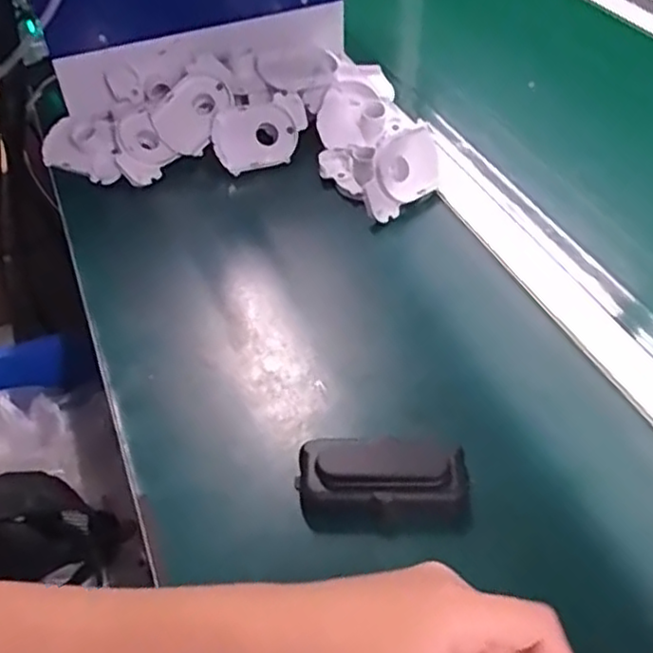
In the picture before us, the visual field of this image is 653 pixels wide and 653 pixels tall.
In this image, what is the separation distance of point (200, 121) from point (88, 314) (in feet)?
0.764

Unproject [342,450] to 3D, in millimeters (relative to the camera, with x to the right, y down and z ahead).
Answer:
(10, 79, 438)

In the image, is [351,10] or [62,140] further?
[351,10]

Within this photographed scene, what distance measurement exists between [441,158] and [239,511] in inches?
14.92

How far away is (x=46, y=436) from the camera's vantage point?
27.76 inches

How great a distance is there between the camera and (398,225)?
63.2 cm

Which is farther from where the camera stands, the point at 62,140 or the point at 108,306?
the point at 62,140

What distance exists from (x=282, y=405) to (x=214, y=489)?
7.6 cm

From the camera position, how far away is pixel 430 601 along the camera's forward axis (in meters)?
0.277

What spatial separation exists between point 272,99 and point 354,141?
9.2 cm

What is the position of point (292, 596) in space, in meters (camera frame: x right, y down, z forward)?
(-0.015, 0.117, 0.298)

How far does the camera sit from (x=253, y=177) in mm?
691

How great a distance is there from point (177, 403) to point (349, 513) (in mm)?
167

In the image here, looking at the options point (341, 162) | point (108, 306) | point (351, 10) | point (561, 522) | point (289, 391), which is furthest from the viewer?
point (351, 10)

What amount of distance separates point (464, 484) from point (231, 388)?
0.619 feet

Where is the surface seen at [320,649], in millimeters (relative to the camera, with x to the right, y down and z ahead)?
(-3, 133, 284)

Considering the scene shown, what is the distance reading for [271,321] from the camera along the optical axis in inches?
21.88

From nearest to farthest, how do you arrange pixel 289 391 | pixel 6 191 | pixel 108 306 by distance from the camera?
pixel 289 391 < pixel 108 306 < pixel 6 191

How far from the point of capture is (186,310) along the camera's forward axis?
1.915 feet

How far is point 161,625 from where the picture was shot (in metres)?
0.300

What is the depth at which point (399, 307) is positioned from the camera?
0.577 meters

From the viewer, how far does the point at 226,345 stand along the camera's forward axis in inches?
21.48

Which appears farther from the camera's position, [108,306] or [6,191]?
[6,191]
